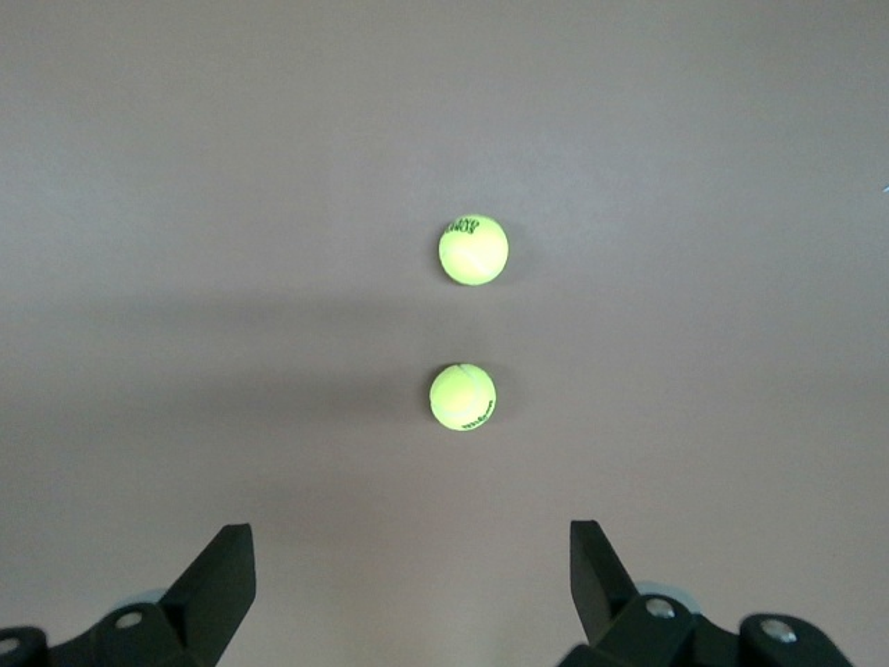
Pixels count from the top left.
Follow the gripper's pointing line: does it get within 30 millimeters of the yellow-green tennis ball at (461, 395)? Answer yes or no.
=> No.
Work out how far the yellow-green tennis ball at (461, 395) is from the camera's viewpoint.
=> Approx. 530 millimeters.
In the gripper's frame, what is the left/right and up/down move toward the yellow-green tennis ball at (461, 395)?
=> Right 28 millimeters, then down 41 millimeters.
